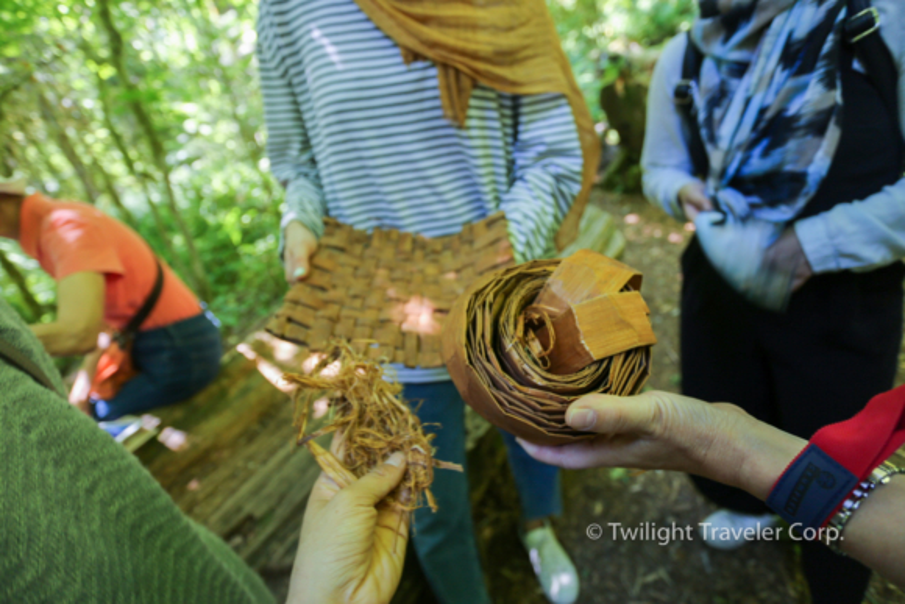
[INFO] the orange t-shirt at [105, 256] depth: 1262 mm.
